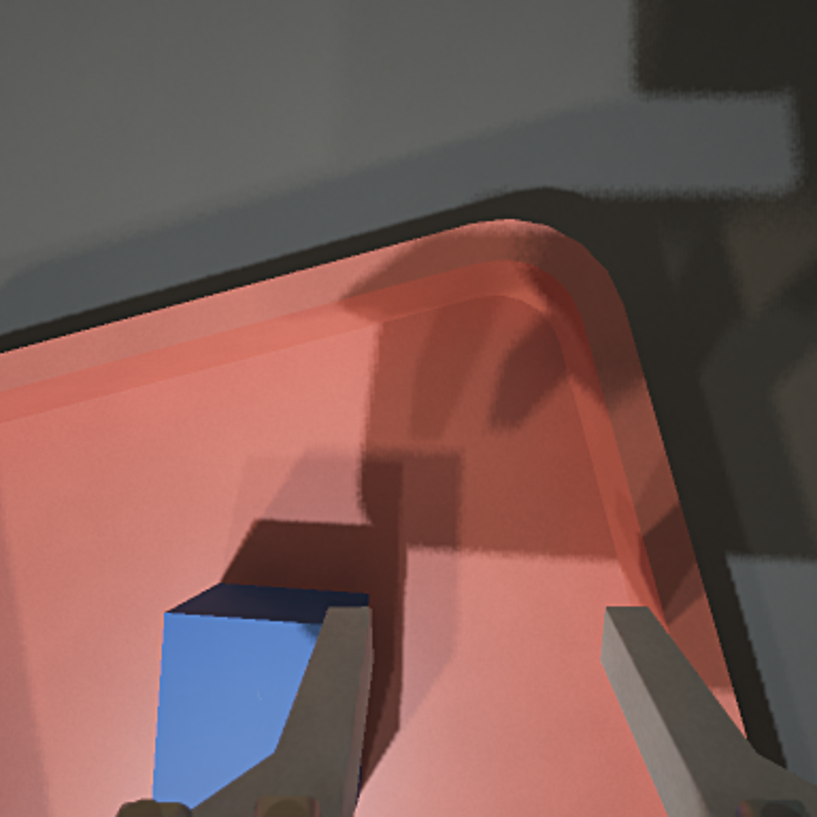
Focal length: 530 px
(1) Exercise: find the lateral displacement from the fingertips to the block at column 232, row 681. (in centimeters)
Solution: Left 4.8 cm
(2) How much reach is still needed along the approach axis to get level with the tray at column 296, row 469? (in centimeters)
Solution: 4.1 cm
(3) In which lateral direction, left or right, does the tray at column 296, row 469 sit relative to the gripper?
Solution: Left
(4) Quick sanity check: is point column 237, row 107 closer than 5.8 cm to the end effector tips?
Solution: No
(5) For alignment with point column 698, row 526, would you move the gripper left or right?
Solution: Right
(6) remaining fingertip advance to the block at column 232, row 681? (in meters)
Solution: 0.005 m
